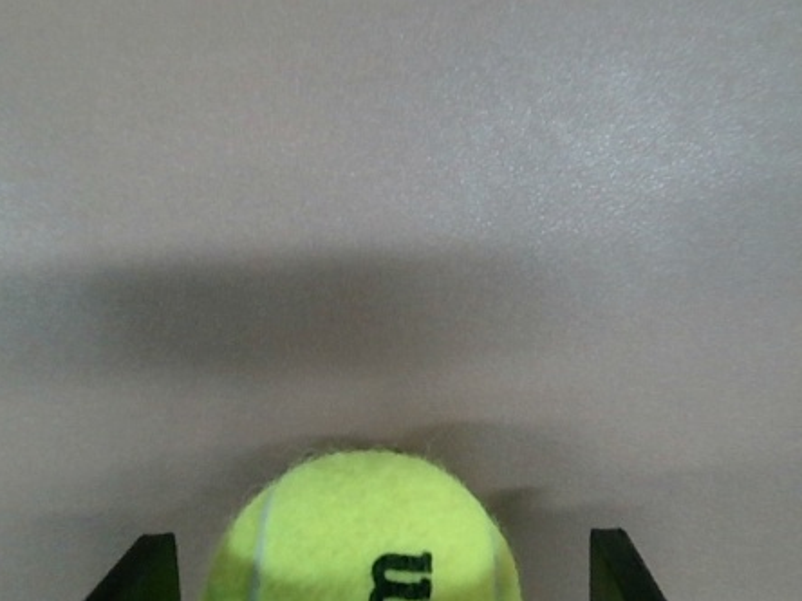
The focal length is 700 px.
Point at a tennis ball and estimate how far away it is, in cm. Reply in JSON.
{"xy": [363, 598], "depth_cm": 12.5}
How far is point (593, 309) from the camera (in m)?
0.17
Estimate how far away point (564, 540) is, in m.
0.18
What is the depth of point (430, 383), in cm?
17.4
